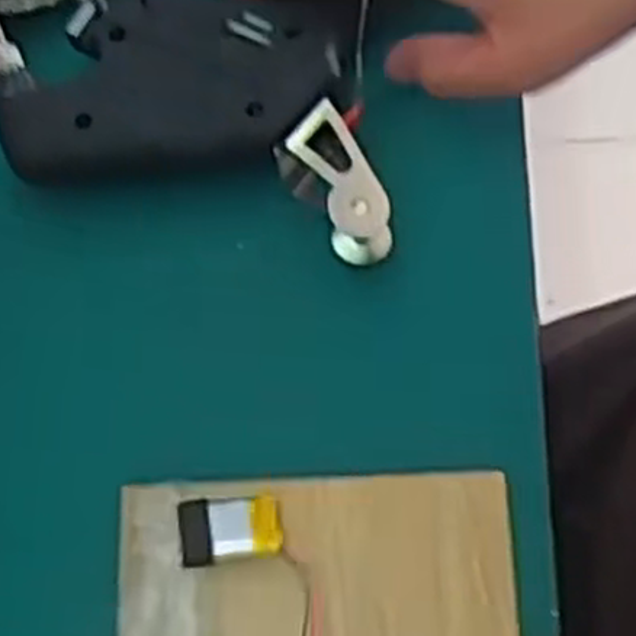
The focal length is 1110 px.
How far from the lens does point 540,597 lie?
0.368m

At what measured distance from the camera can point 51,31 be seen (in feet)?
1.292

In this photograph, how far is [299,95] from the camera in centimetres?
37.2

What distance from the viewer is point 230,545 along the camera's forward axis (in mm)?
337

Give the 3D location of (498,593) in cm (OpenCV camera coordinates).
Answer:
(5.4, 8.2, 33.3)

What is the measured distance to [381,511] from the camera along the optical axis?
1.126 feet

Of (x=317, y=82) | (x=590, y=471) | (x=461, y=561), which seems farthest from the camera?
(x=590, y=471)

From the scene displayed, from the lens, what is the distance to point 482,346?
15.43 inches

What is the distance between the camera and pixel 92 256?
39.0 centimetres

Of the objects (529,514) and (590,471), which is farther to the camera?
(590,471)

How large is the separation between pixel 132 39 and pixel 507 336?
165 mm

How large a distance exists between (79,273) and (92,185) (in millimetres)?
32

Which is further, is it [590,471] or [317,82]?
[590,471]

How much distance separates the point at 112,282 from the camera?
0.393 meters

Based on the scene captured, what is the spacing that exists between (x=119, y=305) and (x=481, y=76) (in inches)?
5.85

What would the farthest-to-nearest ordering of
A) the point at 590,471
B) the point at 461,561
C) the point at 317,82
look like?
the point at 590,471 → the point at 317,82 → the point at 461,561

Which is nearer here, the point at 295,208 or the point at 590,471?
the point at 295,208

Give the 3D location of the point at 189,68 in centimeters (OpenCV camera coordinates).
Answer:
(-4.4, -8.5, 37.7)

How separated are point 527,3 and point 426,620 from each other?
0.635 feet

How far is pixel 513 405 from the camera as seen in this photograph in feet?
1.283

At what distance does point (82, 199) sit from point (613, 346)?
0.236m

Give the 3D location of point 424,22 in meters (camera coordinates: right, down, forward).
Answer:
(0.037, -0.101, 0.378)

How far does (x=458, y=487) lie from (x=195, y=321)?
0.115 metres
